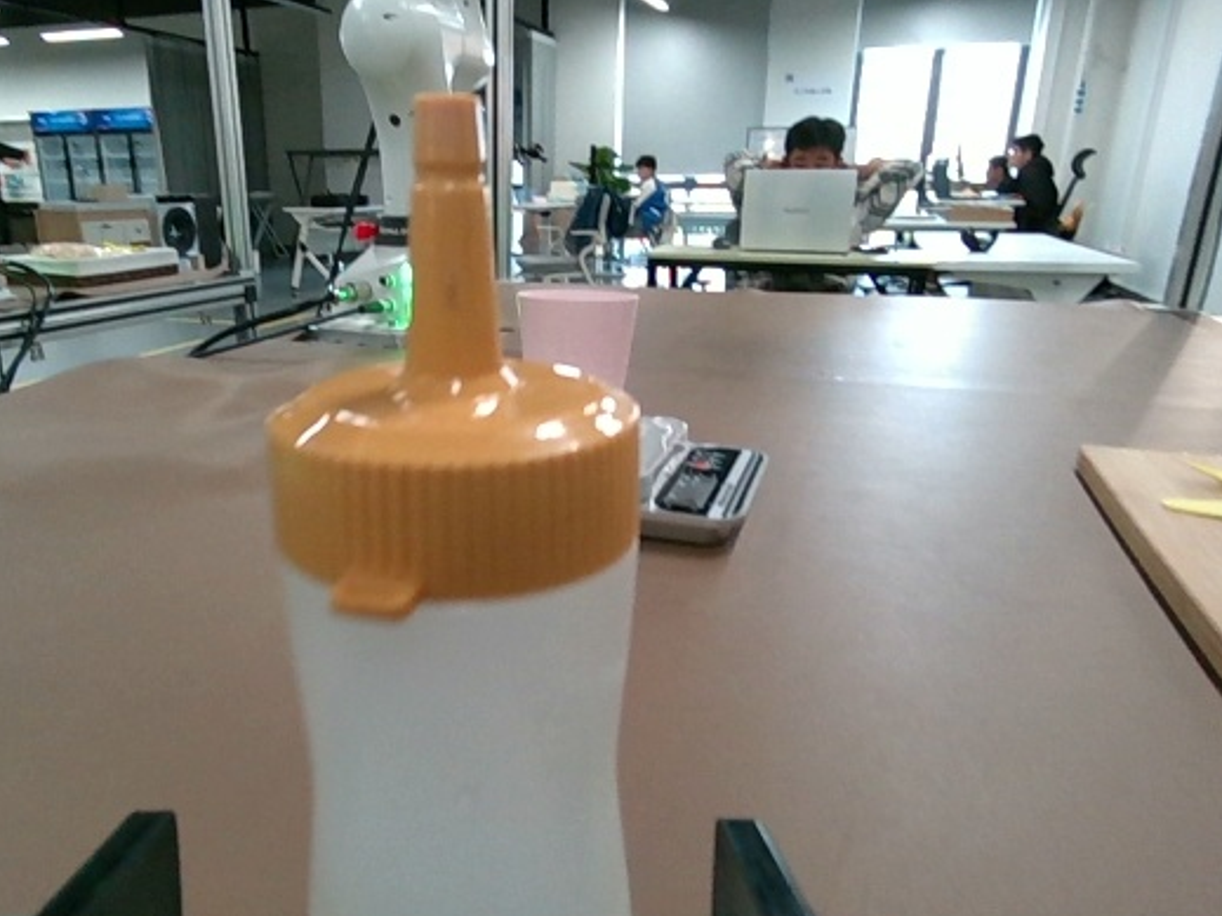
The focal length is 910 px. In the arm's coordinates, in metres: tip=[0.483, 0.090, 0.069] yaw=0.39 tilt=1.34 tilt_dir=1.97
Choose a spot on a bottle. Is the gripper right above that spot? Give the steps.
Bottle: at (457, 486)
Going straight down, the gripper lands at: (454, 834)
Gap right in the picture ~ 0.004 m
Gap up in the picture ~ -0.027 m, ignoring height (the point only appears above the landing spot because of the viewpoint)
Picture right, in the arm's axes = (cos(yaw), sin(yaw)) = (cos(0.39), sin(0.39)) = (0.925, 0.380)
Picture up, in the arm's axes = (-sin(yaw), cos(yaw)) = (-0.380, 0.925)
Move = gap right * picture right + gap up * picture up = 0.004 * (0.925, 0.380) + (-0.027) * (-0.380, 0.925) = (0.014, -0.023) m
New position = tip + move = (0.483, 0.090) + (0.014, -0.023) = (0.497, 0.067) m
Length of the move = sqrt(0.014**2 + (-0.023)**2) = 0.027 m
Lined up (within 0.02 m)? 0.027 >= 0.02, so no
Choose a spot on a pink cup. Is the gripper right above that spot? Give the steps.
Pink cup: at (580, 328)
Going straight down, the gripper lands at: (454, 834)
Gap right in the picture ~ 0.054 m
Gap up in the picture ~ 0.411 m
Picture right, in the arm's axes = (cos(yaw), sin(yaw)) = (cos(0.39), sin(0.39)) = (0.925, 0.380)
Picture up, in the arm's axes = (-sin(yaw), cos(yaw)) = (-0.380, 0.925)
Move = gap right * picture right + gap up * picture up = 0.054 * (0.925, 0.380) + 0.411 * (-0.380, 0.925) = (-0.106, 0.401) m
New position = tip + move = (0.483, 0.090) + (-0.106, 0.401) = (0.377, 0.491) m
Length of the move = sqrt((-0.106)**2 + 0.401**2) = 0.415 m
Lined up (within 0.02 m)? 0.415 >= 0.02, so no
